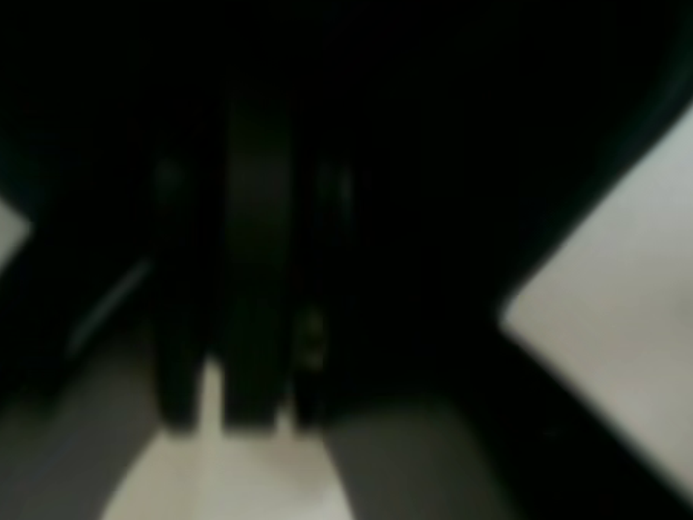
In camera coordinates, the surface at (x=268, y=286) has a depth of 95 mm.
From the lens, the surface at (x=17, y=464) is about 68 mm away.
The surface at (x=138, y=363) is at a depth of 93 mm.
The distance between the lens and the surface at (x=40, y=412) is 71 mm.
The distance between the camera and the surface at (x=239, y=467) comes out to 141 mm.
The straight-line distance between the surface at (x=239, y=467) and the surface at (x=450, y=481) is 76 mm.
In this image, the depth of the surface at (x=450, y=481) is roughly 72 mm.
